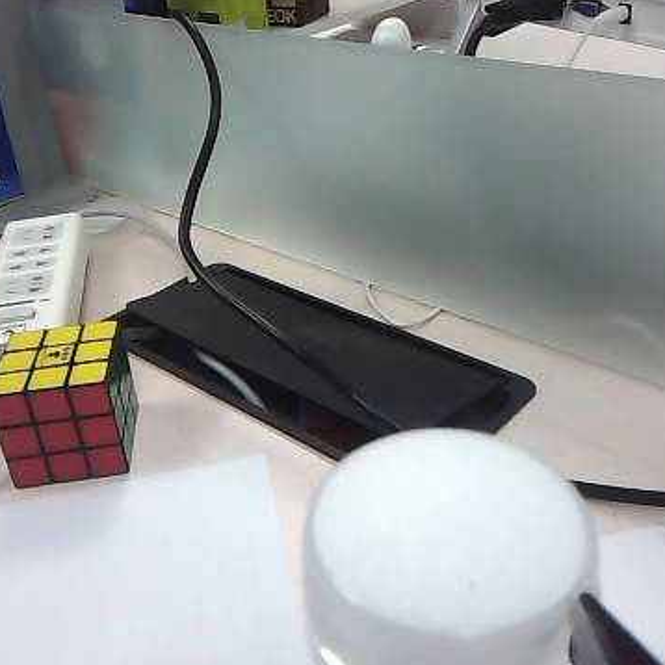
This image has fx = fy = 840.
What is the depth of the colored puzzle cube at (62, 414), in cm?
42.8
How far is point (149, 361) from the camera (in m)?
0.52
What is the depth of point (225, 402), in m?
0.47
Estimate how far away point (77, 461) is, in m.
0.42
